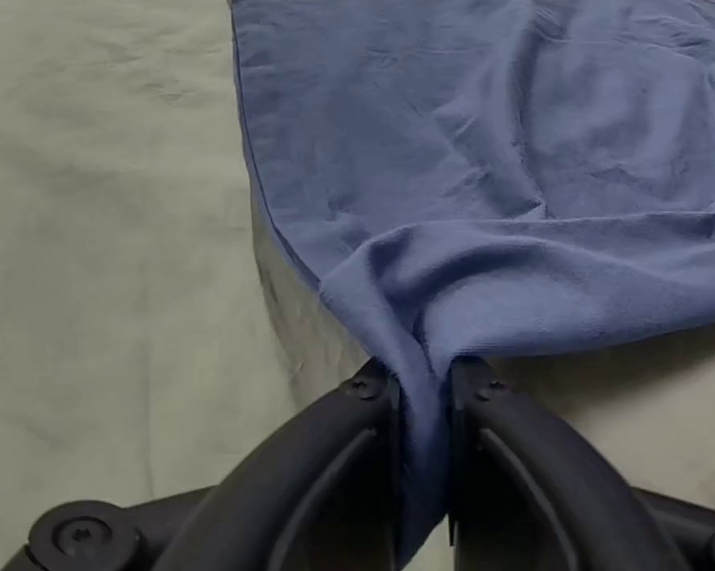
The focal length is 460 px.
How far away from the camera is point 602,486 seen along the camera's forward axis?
0.212ft

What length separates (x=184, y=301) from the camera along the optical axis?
194 mm

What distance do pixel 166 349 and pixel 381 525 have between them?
0.12 m

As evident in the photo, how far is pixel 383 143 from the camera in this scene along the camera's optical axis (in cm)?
22.8

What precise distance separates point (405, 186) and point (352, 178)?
0.084 feet

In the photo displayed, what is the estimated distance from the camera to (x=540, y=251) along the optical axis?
14.7cm

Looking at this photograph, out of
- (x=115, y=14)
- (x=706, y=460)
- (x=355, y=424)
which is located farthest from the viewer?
(x=115, y=14)

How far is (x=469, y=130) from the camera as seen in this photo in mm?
231

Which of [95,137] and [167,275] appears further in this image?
[95,137]

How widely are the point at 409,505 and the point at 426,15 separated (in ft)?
1.06

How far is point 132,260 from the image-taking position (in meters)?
0.20

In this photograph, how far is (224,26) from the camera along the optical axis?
12.44 inches

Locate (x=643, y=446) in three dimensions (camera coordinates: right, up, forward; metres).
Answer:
(0.105, -0.070, 0.151)

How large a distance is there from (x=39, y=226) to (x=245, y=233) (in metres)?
0.12

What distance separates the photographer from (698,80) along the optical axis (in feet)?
0.86

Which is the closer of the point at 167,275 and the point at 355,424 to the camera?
the point at 355,424

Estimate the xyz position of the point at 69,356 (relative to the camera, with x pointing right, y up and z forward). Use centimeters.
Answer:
(-12.4, -3.7, 17.8)

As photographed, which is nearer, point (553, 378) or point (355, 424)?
point (355, 424)

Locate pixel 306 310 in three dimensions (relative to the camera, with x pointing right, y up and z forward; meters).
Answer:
(-0.021, -0.011, 0.192)

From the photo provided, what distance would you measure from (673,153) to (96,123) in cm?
36.4

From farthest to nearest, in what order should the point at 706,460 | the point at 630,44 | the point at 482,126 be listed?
1. the point at 630,44
2. the point at 482,126
3. the point at 706,460

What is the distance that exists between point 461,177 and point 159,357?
0.16m

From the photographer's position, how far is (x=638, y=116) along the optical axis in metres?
0.24
